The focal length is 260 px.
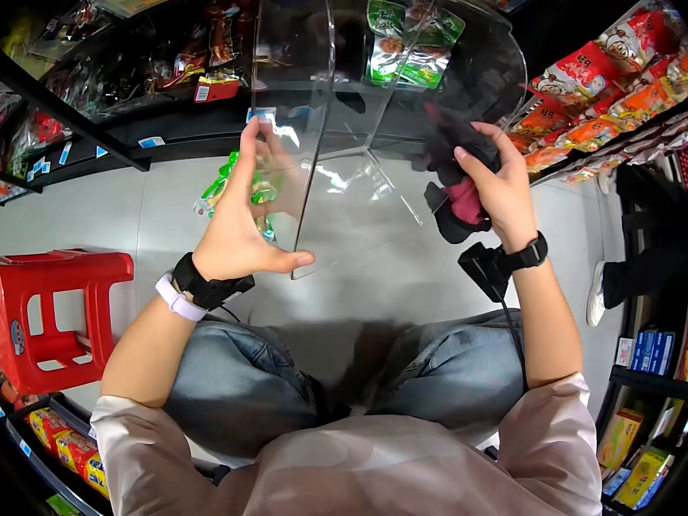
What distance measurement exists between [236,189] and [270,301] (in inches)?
17.91

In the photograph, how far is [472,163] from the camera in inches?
8.96

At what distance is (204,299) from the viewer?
0.744ft

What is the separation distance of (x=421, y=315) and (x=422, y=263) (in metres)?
0.135

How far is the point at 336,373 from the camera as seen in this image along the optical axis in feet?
2.103

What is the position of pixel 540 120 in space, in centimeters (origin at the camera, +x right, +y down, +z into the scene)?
(30.3, -20.6, 27.9)

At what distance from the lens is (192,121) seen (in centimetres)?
45.4

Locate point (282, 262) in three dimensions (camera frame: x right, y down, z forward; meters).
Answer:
(-0.051, 0.004, 0.215)

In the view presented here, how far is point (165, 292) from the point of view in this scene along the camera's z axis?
0.203 metres

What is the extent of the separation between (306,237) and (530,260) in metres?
0.533

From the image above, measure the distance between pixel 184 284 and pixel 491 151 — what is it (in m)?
0.317

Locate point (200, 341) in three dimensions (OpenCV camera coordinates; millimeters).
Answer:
(-177, 105, 281)

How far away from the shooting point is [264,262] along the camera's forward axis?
0.217 metres

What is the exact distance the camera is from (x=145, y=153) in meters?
0.538

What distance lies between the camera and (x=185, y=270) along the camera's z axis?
0.702 ft

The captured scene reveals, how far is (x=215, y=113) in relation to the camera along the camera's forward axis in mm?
451
